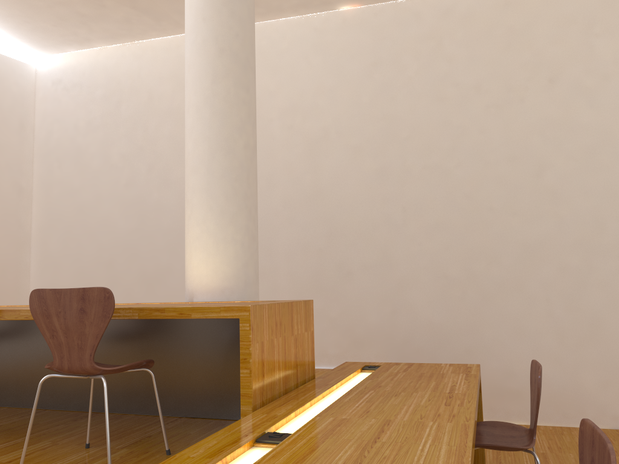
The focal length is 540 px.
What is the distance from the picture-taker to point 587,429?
132 centimetres

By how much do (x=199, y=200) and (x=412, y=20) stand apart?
2.66m

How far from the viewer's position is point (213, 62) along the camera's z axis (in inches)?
121

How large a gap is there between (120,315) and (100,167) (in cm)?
363

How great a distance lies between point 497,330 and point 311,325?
2039mm

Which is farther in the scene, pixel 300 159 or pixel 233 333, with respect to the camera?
pixel 300 159

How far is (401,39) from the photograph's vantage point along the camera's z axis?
179 inches

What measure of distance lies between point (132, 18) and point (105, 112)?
101cm

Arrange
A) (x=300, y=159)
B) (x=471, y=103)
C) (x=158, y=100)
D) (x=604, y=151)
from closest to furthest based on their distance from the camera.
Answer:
(x=604, y=151), (x=471, y=103), (x=300, y=159), (x=158, y=100)

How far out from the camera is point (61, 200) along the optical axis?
5517 millimetres

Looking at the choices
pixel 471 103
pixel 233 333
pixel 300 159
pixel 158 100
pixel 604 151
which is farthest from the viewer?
pixel 158 100

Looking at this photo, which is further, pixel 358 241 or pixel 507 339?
pixel 358 241

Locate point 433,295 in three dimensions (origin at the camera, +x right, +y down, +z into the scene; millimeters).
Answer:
(987, 502, 4260)

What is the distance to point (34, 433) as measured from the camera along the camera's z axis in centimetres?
260

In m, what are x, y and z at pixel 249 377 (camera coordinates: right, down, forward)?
(-0.22, 0.54, 1.98)

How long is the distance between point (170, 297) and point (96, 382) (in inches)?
78.0

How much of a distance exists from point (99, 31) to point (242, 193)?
126 inches

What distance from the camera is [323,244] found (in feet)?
15.1

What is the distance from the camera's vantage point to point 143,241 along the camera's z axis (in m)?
5.16

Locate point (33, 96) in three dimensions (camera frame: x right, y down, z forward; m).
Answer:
(-2.95, -1.45, 5.74)

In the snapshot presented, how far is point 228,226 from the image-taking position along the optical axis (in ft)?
9.81

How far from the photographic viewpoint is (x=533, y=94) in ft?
13.7

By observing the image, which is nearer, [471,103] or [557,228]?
[557,228]
